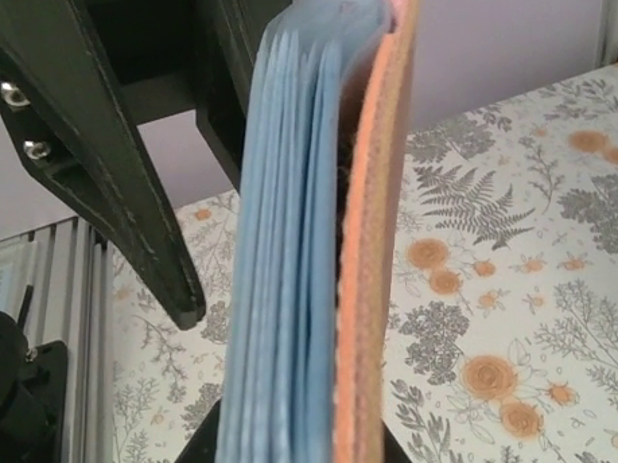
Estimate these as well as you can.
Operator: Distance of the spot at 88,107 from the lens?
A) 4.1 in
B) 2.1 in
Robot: A
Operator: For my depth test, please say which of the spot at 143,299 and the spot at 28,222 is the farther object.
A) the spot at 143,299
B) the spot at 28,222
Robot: B
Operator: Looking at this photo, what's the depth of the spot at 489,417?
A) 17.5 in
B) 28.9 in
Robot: A
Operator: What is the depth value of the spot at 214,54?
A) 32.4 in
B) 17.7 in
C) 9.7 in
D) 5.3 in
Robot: D
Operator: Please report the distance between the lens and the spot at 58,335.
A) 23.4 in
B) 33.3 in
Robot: A
